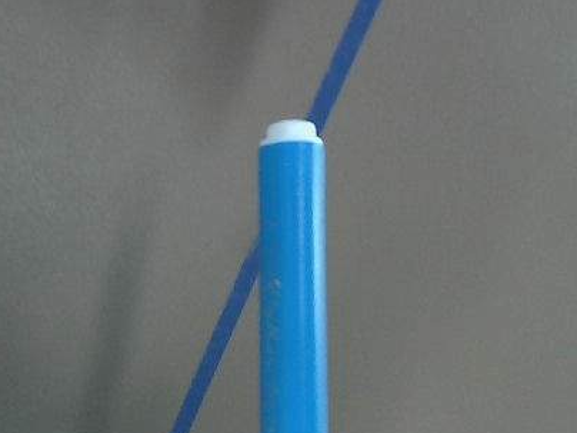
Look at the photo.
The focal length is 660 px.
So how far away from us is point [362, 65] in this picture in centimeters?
28.8
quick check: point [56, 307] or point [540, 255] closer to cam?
point [56, 307]
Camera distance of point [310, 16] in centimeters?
27.0
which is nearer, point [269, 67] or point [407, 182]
point [269, 67]
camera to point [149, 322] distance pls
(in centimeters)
31.5
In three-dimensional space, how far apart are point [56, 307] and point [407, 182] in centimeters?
17.6
